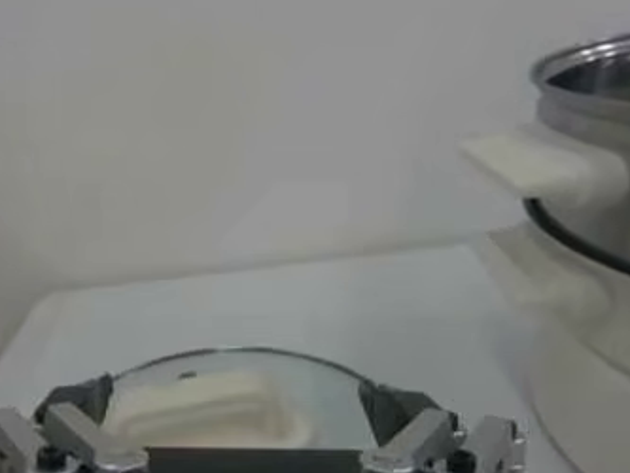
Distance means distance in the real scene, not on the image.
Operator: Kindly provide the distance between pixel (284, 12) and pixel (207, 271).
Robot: about 11 in
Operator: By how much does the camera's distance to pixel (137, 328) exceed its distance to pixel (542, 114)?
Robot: about 9 in
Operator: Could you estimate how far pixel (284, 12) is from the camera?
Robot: about 23 in
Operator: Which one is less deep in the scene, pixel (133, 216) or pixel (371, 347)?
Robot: pixel (371, 347)
